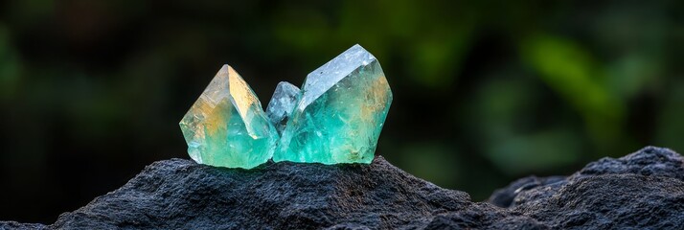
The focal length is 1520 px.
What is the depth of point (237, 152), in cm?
43.5
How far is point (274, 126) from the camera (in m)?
0.444
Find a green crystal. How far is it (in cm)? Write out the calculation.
Location: (338, 112)
Edge pixels: (301, 161), (376, 59)
Span in pixels = √((376 - 301)² + (161 - 59)²) = 127 px
Actual span ≈ 3.6 cm
Depth = focal length × actual span / span in pixels = 1520 × 3.6 / 127 = 43.1 cm
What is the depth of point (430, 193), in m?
0.441
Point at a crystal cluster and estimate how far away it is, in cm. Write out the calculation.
Location: (293, 116)
Edge pixels: (184, 135), (391, 101)
Span in pixels = √((391 - 184)² + (135 - 101)²) = 210 px
Actual span ≈ 6.0 cm
Depth = focal length × actual span / span in pixels = 1520 × 6.0 / 210 = 43.4 cm
